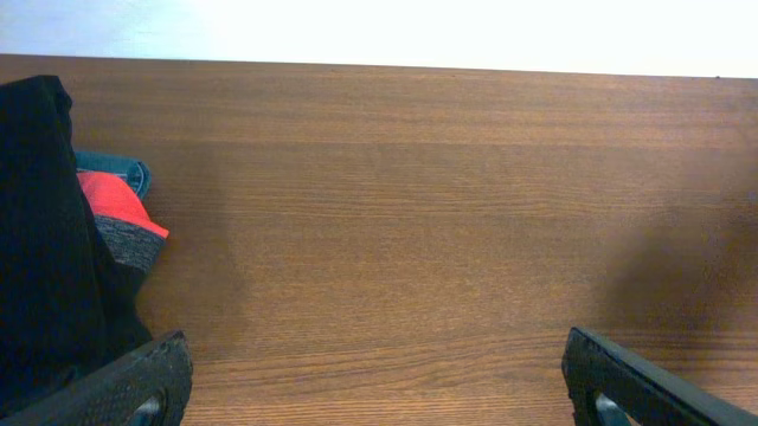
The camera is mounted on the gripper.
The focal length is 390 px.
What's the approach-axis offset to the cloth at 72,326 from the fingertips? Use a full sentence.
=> The approach-axis offset between the TCP and the cloth at 72,326 is 10.6 cm.
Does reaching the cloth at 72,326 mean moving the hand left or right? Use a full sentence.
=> In the photo, the cloth at 72,326 is found to the left of the gripper.
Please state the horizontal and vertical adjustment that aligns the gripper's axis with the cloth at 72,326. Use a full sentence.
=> The sideways and vertical offset from the gripper's axis to the cloth at 72,326 is 18.5 cm to the left and 9.0 cm down.
